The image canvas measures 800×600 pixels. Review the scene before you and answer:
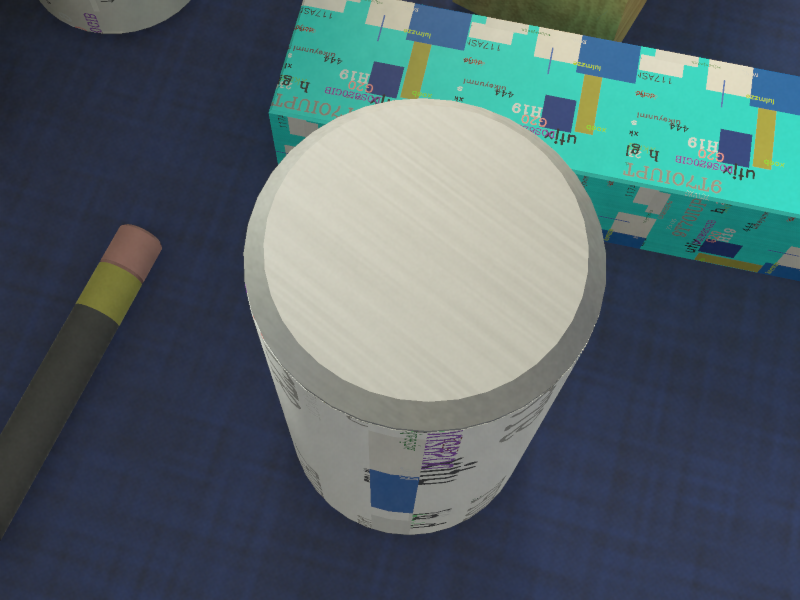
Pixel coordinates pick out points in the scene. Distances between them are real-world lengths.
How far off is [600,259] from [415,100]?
0.047 meters

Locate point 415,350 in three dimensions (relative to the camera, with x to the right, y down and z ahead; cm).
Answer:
(0.3, 0.9, 17.5)

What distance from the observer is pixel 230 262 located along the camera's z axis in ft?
1.028

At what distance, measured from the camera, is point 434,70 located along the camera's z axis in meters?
0.295

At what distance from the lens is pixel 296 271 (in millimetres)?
180

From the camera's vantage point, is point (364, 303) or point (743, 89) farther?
point (743, 89)

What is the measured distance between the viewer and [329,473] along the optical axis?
0.237m

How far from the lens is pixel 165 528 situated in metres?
0.283

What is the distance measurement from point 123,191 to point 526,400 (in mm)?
189

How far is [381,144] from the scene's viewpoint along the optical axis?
19.0 cm

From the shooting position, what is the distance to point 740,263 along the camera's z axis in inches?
12.27

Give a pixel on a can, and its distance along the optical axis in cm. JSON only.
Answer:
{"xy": [420, 304], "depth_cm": 17.8}

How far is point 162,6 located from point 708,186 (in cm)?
18.1

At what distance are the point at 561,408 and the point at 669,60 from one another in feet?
0.347

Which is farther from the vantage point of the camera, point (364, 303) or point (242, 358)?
point (242, 358)

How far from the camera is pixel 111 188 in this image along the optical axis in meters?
0.322

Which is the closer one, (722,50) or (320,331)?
(320,331)

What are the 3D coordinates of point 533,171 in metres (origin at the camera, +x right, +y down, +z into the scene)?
(0.025, -0.024, 0.188)
